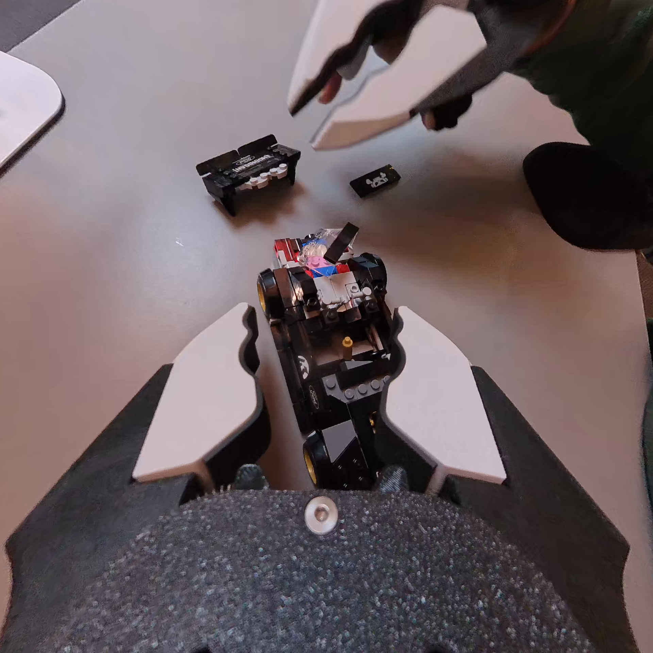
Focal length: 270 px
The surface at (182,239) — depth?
6.8in

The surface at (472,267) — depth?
9.2in

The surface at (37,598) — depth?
1.7in

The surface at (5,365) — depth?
5.2in

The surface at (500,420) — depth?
2.8in

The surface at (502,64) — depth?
5.1in

